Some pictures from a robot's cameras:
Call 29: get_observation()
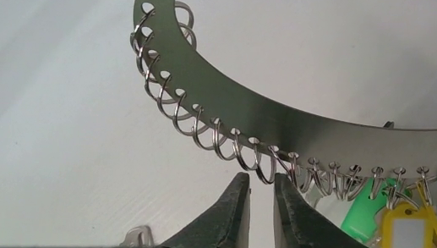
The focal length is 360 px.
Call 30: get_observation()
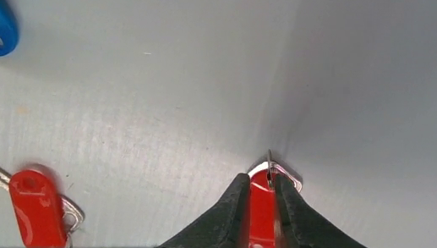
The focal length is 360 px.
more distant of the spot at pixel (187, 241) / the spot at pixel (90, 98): The spot at pixel (90, 98).
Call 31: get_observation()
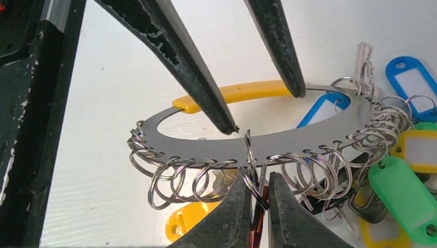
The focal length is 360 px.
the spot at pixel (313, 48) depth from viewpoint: 243 millimeters.
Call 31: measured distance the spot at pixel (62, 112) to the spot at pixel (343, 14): 243 millimeters.
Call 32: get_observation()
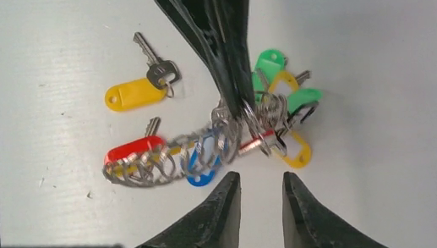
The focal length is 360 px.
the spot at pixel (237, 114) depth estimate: 169 millimeters.
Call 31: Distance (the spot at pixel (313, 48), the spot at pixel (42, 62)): 248 millimeters.
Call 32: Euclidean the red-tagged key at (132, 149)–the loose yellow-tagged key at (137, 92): 46 millimeters.
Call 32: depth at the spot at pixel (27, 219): 299 millimeters.
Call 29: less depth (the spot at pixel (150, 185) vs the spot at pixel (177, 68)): The spot at pixel (177, 68).
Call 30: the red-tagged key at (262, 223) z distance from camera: 171 millimeters.
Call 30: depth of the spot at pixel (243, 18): 147 millimeters.
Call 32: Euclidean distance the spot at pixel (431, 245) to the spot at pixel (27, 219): 325 millimeters.
